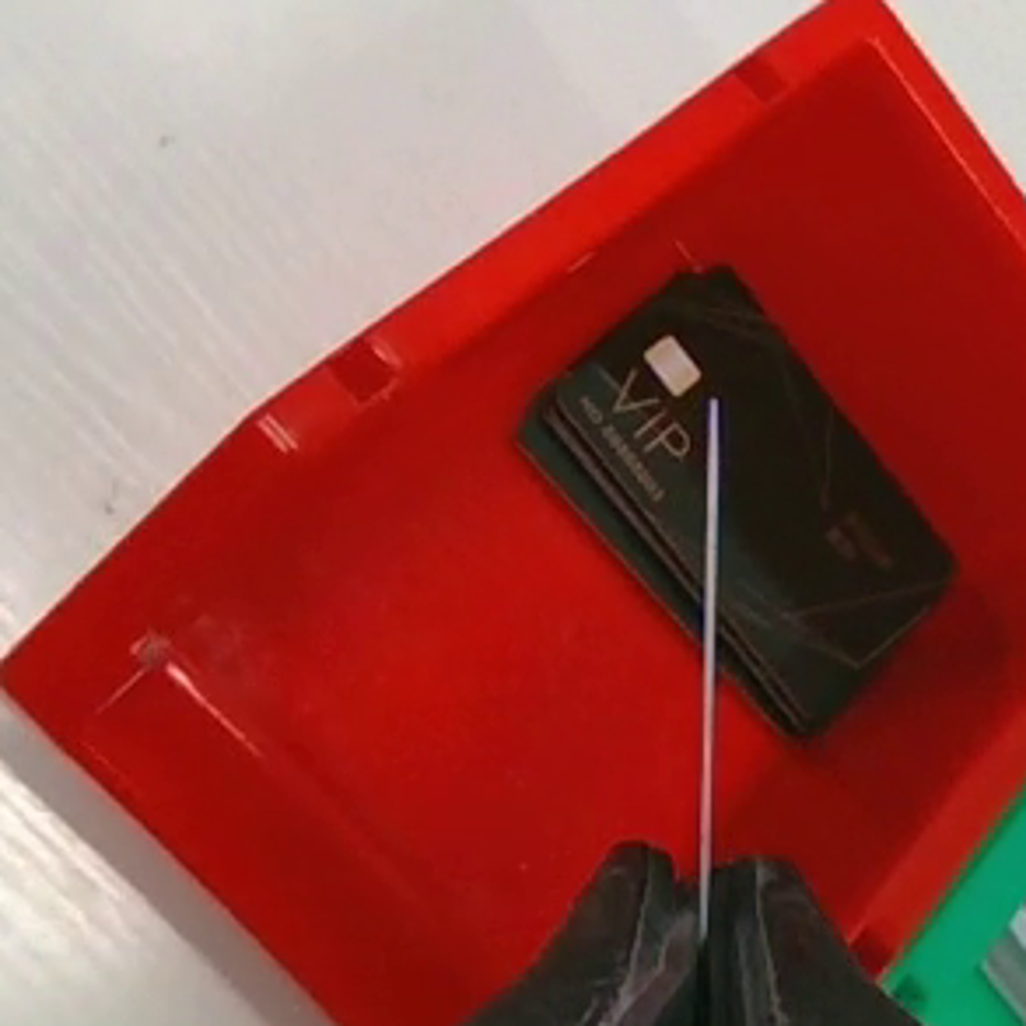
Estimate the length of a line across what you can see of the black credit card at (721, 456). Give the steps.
Physical size ≈ 8.7 cm
Endpoints: (618, 328), (883, 658)
Size in pixels = √((883 − 618)² + (658 − 328)²) = 423 px
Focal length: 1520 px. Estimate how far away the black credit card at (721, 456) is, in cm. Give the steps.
Distance from the camera = focal length × physical size / size in pixels = 1520 × 8.7 / 423 = 31.3 cm
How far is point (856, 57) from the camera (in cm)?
25.7
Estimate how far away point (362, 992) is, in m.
0.233
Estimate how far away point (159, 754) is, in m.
0.221
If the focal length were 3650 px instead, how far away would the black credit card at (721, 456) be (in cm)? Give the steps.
Distance from the camera = focal length × physical size / size in pixels = 3650 × 8.7 / 423 = 75.1 cm
